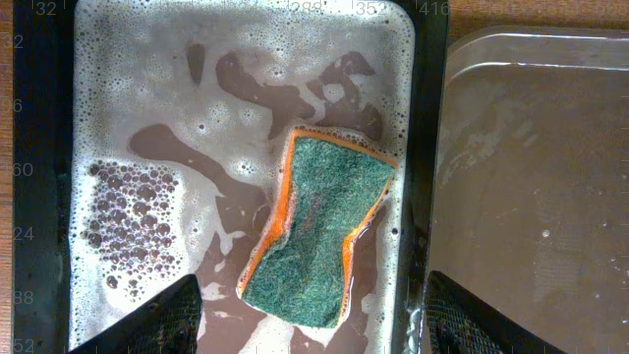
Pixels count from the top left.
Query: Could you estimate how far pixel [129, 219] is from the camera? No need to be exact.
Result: approximately 17 centimeters
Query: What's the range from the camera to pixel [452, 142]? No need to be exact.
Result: approximately 18 centimeters
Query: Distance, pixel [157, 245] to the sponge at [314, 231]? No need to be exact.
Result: approximately 9 centimeters
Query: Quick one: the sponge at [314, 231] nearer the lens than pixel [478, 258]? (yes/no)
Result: yes
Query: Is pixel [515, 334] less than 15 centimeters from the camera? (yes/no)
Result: yes
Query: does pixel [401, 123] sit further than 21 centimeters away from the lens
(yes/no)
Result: no
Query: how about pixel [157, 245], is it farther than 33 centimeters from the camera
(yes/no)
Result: no
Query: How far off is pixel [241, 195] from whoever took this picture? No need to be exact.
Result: approximately 17 centimeters
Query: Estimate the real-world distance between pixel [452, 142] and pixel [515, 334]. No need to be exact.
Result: approximately 13 centimeters
